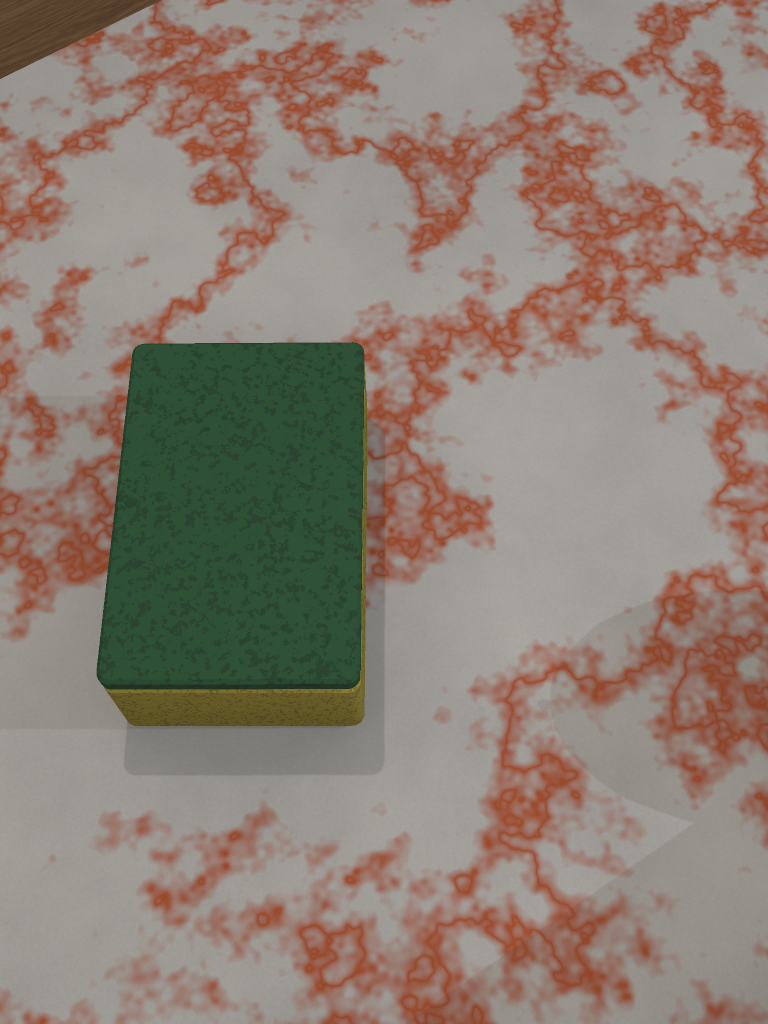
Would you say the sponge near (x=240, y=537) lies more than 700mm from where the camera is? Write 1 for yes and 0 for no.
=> 0
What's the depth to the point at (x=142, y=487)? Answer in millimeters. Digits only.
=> 327
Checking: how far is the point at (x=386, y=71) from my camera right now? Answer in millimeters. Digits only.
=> 446
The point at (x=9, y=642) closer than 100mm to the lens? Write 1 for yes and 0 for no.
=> 0
